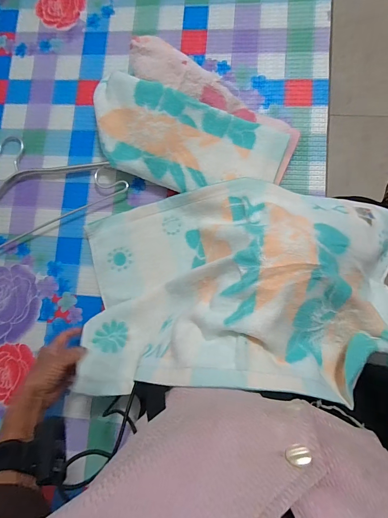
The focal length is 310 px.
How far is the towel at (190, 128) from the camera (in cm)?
54.9
